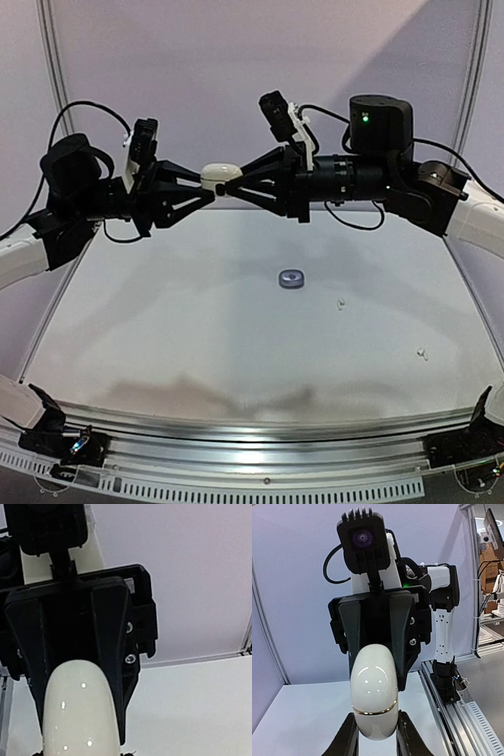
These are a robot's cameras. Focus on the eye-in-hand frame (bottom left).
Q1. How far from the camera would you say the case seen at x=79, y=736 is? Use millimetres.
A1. 73 millimetres.

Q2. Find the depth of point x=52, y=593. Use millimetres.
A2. 160 millimetres.

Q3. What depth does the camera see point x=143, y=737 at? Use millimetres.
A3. 594 millimetres.

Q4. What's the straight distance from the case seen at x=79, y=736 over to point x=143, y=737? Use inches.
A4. 21.9 inches.

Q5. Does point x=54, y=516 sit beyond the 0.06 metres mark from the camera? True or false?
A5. True.

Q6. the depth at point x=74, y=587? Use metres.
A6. 0.163 metres.

